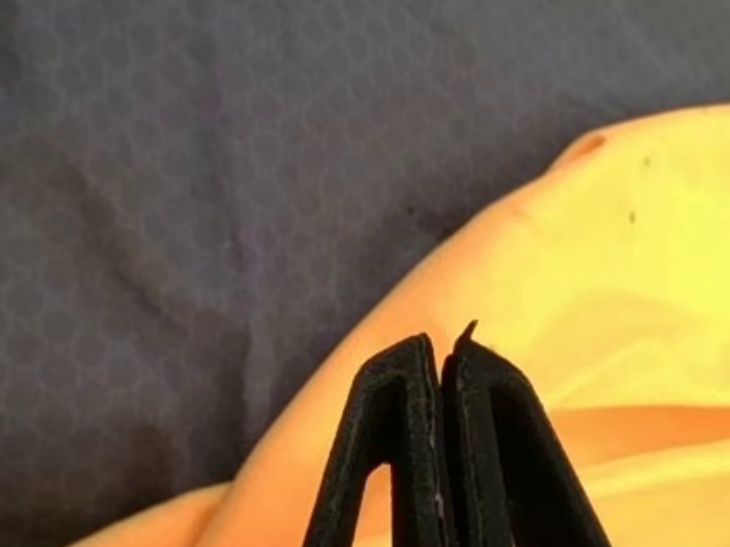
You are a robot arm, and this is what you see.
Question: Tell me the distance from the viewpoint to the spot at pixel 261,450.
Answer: About 8.3 in

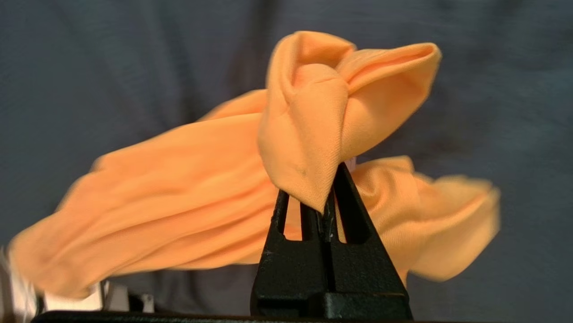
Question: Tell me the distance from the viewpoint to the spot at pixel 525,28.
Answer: About 8.6 in

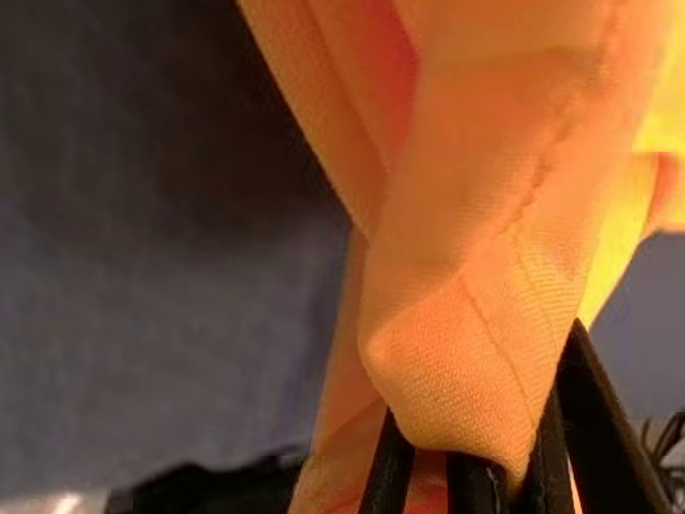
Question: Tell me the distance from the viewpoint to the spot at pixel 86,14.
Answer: About 5.0 in

